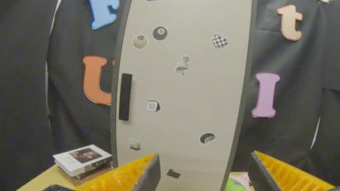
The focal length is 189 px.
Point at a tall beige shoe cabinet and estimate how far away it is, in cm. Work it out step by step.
Location: (184, 86)
Edges: (113, 73), (243, 93)
Size in the image = √((243 − 113)² + (93 − 73)²) = 132 px
Actual size ≈ 39.8 cm
Distance from the camera = focal length × actual size ÷ size in the image = 189 × 39.8 ÷ 132 = 57.0 cm
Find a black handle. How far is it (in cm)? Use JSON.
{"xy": [124, 97], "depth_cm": 53.5}
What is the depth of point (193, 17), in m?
0.53
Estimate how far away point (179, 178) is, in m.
0.57
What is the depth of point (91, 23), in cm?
100.7
